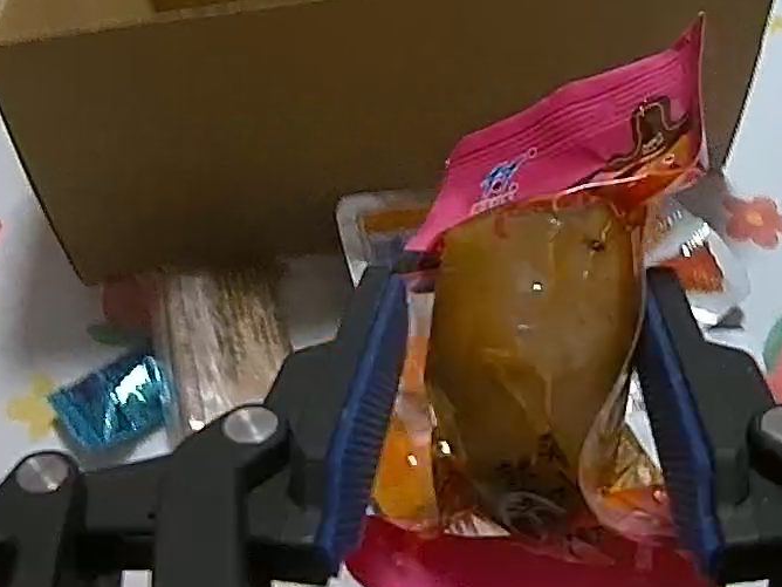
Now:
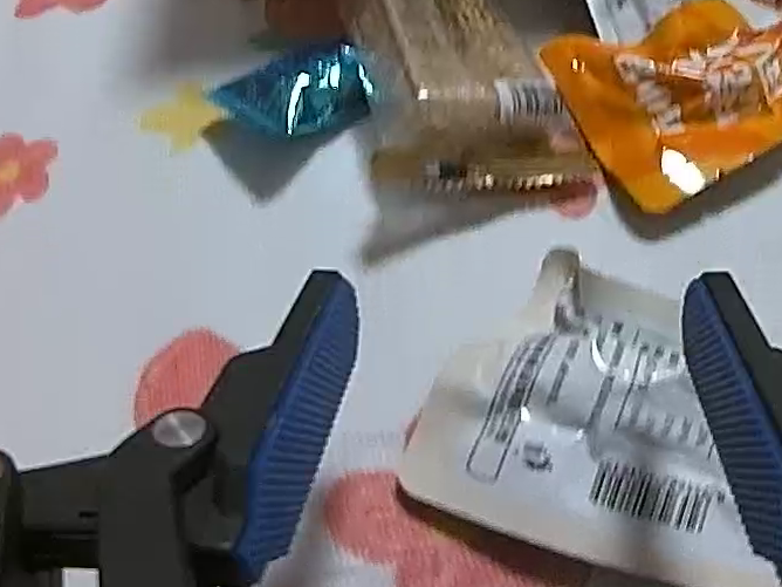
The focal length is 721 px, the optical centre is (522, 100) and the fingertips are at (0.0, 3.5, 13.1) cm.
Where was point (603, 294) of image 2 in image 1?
out of view
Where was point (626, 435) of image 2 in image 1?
out of view
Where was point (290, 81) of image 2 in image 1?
[108, 395]
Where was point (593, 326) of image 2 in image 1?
out of view
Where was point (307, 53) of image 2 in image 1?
[124, 361]
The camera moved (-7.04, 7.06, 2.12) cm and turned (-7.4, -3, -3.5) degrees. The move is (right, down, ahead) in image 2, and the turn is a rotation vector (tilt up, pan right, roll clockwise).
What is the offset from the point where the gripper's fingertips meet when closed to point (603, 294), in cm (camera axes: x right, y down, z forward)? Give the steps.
Same point in image 1: out of view, so can't triangulate
Depth: about 15.6 cm
Right of the camera = (x - centre x) * depth / focal length = (603 - 522) * 15.6 / 721 = 1.8 cm
Down from the camera = (y - centre y) * depth / focal length = (294 - 100) * 15.6 / 721 = 4.2 cm
Offset = (right, down, depth) - fingertips = (1.8, 4.2, 15.6) - (0.0, 3.5, 13.1) = (1.8, 0.7, 2.5) cm
Between the fingers? no
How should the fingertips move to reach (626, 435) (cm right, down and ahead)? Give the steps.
Same point in image 1: out of view, so can't triangulate
Depth: about 13.3 cm
Right of the camera: about 2.1 cm
Down from the camera: about 6.7 cm
Offset = (right, down, depth) - fingertips = (2.1, 6.7, 13.3) - (0.0, 3.5, 13.1) = (2.1, 3.2, 0.2) cm
Between the fingers? no
